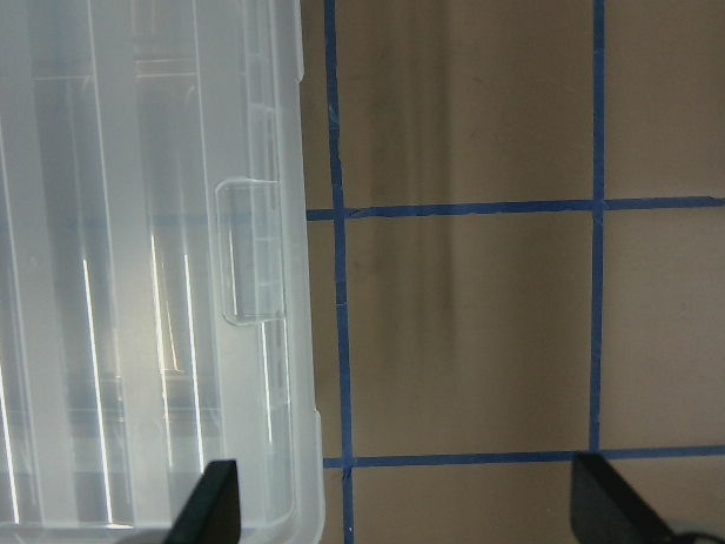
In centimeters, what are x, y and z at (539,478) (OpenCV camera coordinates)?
(17.2, 20.1, 53.1)

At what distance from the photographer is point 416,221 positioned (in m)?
0.50

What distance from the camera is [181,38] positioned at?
0.41m

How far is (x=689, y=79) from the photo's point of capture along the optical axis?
48.4 cm

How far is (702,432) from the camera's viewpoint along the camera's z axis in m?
0.52

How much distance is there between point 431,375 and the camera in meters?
0.52

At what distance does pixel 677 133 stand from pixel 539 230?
14.8cm

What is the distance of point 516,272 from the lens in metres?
0.51

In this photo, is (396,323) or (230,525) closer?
(230,525)

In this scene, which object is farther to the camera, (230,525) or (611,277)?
(611,277)

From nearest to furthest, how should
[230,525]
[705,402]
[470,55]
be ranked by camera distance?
[230,525], [470,55], [705,402]

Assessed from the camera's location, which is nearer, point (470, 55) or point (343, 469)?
point (470, 55)

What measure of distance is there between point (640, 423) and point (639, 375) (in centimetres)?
4.8

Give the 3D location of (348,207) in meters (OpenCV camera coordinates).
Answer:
(-0.013, -0.059, 0.500)

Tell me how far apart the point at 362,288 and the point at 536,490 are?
26.1 centimetres

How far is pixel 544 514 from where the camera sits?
53.5 cm

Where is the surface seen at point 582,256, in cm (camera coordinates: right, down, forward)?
(20.2, -1.4, 50.4)

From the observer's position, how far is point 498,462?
529mm

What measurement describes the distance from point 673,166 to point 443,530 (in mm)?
407

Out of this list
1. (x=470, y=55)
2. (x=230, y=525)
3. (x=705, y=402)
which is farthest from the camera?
(x=705, y=402)

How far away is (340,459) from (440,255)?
22.0 centimetres

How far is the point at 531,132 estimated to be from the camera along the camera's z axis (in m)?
0.49

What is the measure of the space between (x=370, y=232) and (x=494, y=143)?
13.6cm
